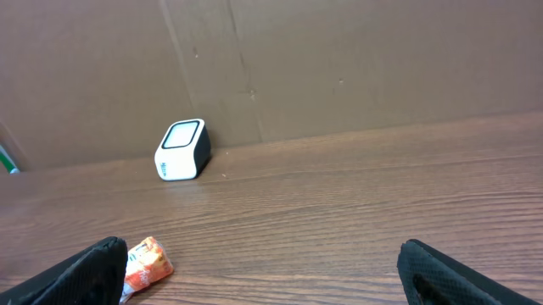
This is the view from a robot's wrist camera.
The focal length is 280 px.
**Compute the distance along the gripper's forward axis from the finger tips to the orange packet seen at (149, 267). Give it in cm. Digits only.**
15.7

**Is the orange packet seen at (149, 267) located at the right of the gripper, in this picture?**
no

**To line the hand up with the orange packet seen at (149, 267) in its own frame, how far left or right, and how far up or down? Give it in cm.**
left by 13.8; down by 18.0

